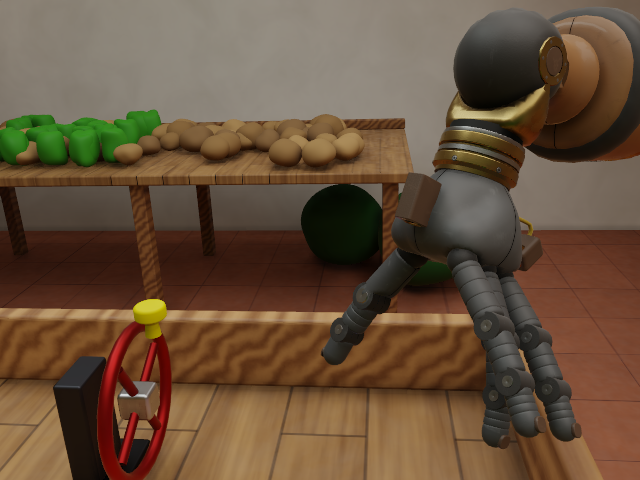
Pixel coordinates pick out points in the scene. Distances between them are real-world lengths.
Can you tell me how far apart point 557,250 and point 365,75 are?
1646 mm

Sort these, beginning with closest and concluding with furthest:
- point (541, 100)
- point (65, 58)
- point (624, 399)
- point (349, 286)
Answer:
point (541, 100) < point (624, 399) < point (349, 286) < point (65, 58)

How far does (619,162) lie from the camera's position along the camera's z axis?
3901 mm

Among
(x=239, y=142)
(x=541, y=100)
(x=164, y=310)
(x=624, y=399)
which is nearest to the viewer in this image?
(x=541, y=100)

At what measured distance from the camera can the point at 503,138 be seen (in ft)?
1.300

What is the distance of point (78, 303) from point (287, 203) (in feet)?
5.151

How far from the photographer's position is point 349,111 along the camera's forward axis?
3.955 metres

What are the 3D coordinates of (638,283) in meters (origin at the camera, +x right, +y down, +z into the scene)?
(1.729, 0.236, 3.248)

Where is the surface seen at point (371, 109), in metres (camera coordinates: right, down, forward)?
(0.339, -0.859, 3.937)

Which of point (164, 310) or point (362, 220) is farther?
point (362, 220)

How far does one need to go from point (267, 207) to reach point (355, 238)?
1044 millimetres

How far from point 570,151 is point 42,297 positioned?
3.389 meters

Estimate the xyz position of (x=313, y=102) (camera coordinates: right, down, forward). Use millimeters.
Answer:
(-43, -910, 3958)

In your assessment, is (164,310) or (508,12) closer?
(508,12)

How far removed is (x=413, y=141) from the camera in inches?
156.79

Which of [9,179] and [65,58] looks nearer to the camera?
[9,179]

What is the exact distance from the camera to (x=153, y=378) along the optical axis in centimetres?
96.1

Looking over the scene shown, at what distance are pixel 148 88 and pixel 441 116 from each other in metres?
1.966

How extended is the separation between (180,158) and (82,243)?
5.247ft

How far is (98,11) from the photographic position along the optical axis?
3890mm

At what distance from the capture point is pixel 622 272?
11.128 ft

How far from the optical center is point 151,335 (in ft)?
2.222

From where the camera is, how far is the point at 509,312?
1.281 ft
